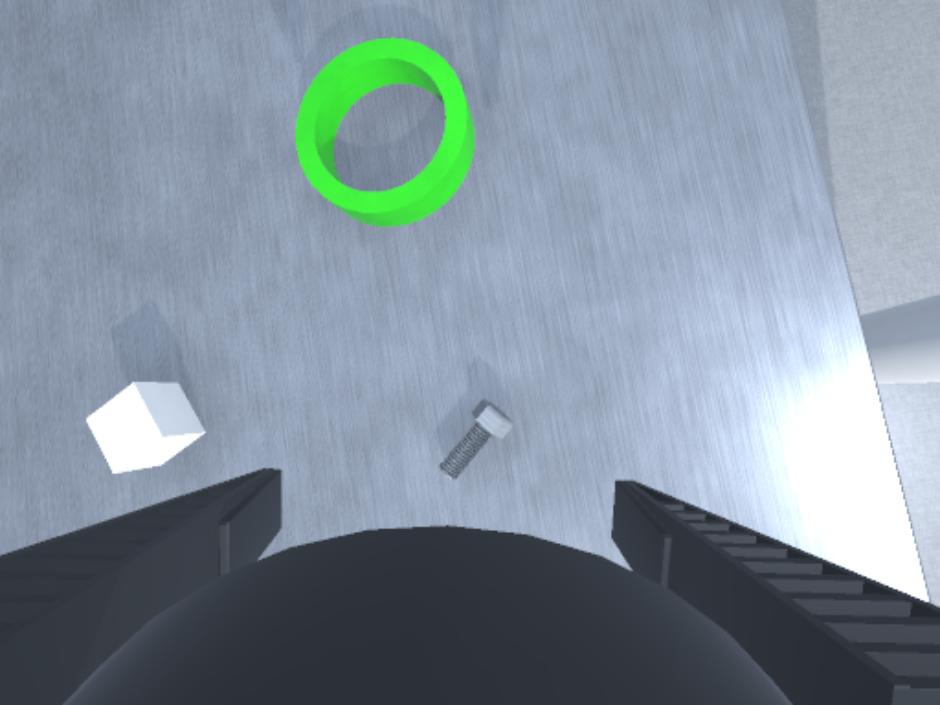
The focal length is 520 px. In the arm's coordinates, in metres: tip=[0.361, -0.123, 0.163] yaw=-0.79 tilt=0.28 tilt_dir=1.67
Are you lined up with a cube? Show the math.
Cube: at (144, 425)
Spot straight below the gripper: (507, 450)
Gap right in the picture ≈ -0.196 m
Gap up in the picture ≈ 0.007 m
Picture right, in the arm's axes = (cos(yaw), sin(yaw)) = (cos(-0.79), sin(-0.79)) = (0.704, -0.710)
Picture up, in the arm's axes = (-sin(yaw), cos(yaw)) = (0.710, 0.704)
Move = gap right × picture right + gap up × picture up = -0.196 × (0.704, -0.710) + 0.007 × (0.710, 0.704) = (-0.133, 0.144) m
Goal = tip + move = (0.361, -0.123) + (-0.133, 0.144) = (0.228, 0.021) m
Distance to move = √((-0.133)² + 0.144²) = 0.196 m
Lined up (within 0.02 m)? 0.196 ≥ 0.02, so no
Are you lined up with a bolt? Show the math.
Bolt: at (476, 437)
Spot straight below the gripper: (507, 450)
Gap right in the picture ≈ -0.015 m
Gap up in the picture ≈ 0.008 m
Picture right, in the arm's axes = (cos(yaw), sin(yaw)) = (cos(-0.79), sin(-0.79)) = (0.704, -0.710)
Picture up, in the arm's axes = (-sin(yaw), cos(yaw)) = (0.710, 0.704)
Move = gap right × picture right + gap up × picture up = -0.015 × (0.704, -0.710) + 0.008 × (0.710, 0.704) = (-0.005, 0.016) m
Goal = tip + move = (0.361, -0.123) + (-0.005, 0.016) = (0.356, -0.107) m
Distance to move = √((-0.005)² + 0.016²) = 0.017 m
Lined up (within 0.02 m)? 0.017 < 0.02, so yes
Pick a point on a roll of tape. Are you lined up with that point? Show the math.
Roll of tape: at (347, 90)
Spot straight below the gripper: (507, 450)
Gap right in the picture ≈ -0.099 m
Gap up in the picture ≈ 0.205 m
Picture right, in the arm's axes = (cos(yaw), sin(yaw)) = (cos(-0.79), sin(-0.79)) = (0.704, -0.710)
Picture up, in the arm's axes = (-sin(yaw), cos(yaw)) = (0.710, 0.704)
Move = gap right × picture right + gap up × picture up = -0.099 × (0.704, -0.710) + 0.205 × (0.710, 0.704) = (0.076, 0.215) m
Goal = tip + move = (0.361, -0.123) + (0.076, 0.215) = (0.437, 0.092) m
Distance to move = √(0.076² + 0.215²) = 0.228 m
Lined up (within 0.02 m)? 0.228 ≥ 0.02, so no
